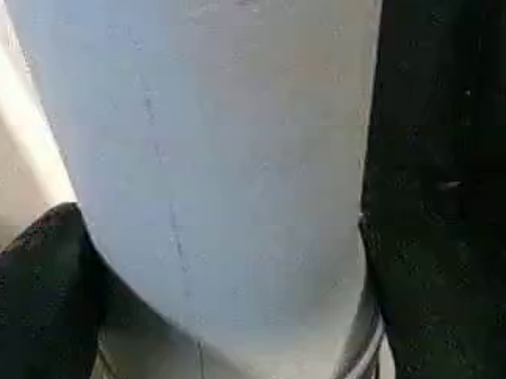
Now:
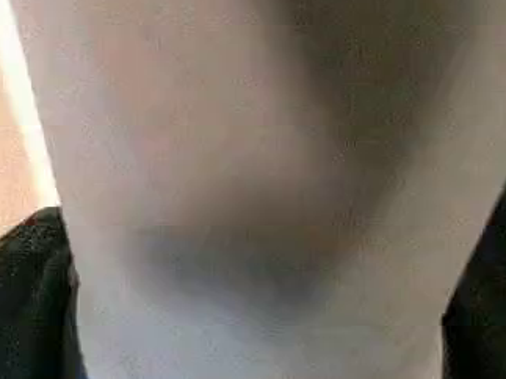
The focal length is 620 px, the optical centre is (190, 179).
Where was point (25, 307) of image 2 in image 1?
on the gripper
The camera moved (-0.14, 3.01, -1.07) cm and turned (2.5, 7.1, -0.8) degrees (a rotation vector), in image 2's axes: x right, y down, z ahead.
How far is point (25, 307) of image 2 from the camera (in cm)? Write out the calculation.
Match in image 1: it moves with the camera, so can't triangulate
Depth ~ 7.4 cm
